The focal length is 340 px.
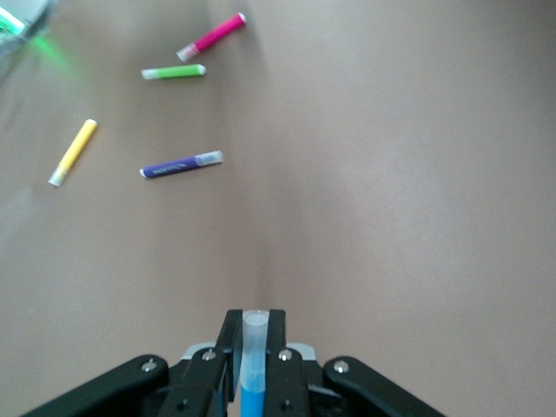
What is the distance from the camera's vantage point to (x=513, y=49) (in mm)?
376

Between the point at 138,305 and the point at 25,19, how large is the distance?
89.8 centimetres

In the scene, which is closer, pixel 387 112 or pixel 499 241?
pixel 499 241

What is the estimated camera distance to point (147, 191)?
49.1 centimetres

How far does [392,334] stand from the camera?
1.006ft

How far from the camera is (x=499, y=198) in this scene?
0.32m

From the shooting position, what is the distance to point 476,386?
10.63 inches

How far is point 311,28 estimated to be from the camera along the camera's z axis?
0.51 meters

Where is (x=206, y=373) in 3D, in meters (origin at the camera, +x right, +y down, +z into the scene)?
(-0.024, 0.053, 0.108)

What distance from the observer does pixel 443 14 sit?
430 mm

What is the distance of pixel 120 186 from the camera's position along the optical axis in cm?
51.7

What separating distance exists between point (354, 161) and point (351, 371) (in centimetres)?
31.1

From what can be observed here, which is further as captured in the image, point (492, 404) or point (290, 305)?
point (290, 305)

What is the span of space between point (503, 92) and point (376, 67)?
0.15 m

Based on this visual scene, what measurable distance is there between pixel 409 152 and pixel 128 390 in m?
0.35

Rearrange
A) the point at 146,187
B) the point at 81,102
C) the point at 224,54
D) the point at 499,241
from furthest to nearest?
the point at 81,102, the point at 224,54, the point at 146,187, the point at 499,241

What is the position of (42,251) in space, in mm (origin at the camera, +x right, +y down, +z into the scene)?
(-373, 65, 522)
